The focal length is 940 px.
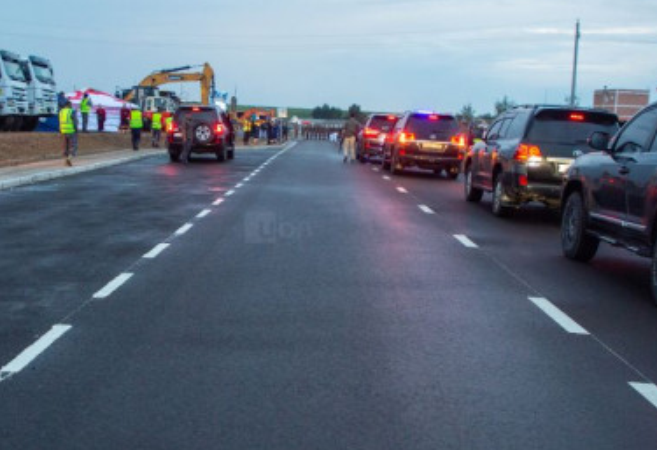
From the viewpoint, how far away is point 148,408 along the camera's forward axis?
17.7 feet

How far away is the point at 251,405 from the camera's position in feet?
18.0

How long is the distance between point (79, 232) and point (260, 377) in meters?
8.54

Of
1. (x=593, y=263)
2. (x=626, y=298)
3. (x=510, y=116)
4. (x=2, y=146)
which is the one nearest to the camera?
(x=626, y=298)

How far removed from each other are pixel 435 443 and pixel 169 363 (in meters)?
2.26

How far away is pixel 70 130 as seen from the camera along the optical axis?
3030cm

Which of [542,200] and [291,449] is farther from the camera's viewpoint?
[542,200]

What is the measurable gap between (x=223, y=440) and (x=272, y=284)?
491 cm

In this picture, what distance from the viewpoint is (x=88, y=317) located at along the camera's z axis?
25.9 ft

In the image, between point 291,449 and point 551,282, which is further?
point 551,282

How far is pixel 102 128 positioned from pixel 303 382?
54992 millimetres

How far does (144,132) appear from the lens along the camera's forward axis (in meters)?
65.4

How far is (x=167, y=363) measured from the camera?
6439mm

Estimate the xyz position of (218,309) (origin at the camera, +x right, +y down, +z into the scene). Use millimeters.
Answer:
(-994, 757, 8396)

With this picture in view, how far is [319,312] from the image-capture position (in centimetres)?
833

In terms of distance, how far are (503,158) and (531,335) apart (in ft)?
30.4

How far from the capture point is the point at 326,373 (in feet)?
20.5

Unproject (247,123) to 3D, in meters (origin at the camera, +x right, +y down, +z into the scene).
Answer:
(-6.70, -8.40, 77.73)

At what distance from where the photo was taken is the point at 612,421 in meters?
5.43

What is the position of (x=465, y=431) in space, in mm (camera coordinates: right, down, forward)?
(739, 1123, 5137)

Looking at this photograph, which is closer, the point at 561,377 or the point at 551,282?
the point at 561,377

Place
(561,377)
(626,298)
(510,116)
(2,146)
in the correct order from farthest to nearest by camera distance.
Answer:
(2,146) → (510,116) → (626,298) → (561,377)

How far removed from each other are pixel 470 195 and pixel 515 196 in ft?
14.4
